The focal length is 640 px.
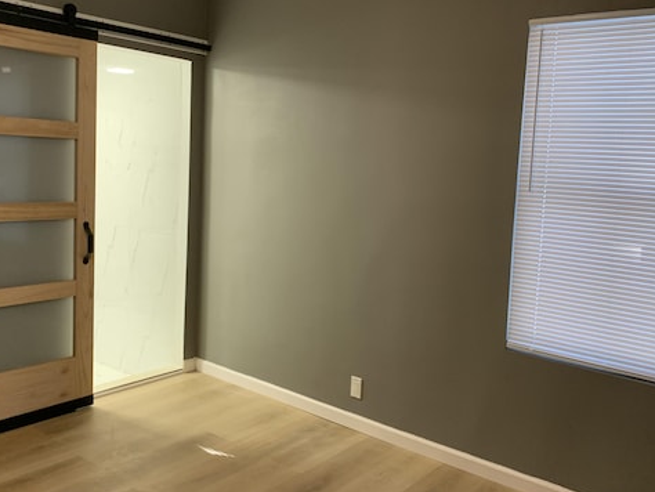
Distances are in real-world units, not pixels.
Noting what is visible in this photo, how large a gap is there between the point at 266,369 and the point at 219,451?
84cm

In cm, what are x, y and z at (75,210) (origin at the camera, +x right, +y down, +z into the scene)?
(-143, -20, 366)

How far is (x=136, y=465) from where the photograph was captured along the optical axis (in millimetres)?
3181

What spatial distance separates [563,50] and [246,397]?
2.75m

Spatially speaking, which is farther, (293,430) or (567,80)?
(293,430)

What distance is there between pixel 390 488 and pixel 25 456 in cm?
178

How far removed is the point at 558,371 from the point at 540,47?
147 centimetres

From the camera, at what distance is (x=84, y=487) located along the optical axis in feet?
9.66

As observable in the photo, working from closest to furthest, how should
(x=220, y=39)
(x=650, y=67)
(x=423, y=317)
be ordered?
(x=650, y=67), (x=423, y=317), (x=220, y=39)

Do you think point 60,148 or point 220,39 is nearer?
point 60,148

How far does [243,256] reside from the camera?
423 cm

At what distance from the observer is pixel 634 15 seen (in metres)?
2.60

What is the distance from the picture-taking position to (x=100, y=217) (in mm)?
4964

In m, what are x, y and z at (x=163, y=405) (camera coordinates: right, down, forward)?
(-0.99, 0.96, 3.94)

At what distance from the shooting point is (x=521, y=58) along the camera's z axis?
2913 millimetres

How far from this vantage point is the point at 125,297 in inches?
196

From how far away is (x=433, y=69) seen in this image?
3.21 meters

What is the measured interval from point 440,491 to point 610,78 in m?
2.01

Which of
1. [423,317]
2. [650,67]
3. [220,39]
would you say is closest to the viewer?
[650,67]

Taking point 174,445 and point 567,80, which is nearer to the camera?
point 567,80

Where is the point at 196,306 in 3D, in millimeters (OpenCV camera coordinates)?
(-919, 421, 4549)

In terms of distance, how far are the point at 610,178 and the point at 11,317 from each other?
10.1 ft

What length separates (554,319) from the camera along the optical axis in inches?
116
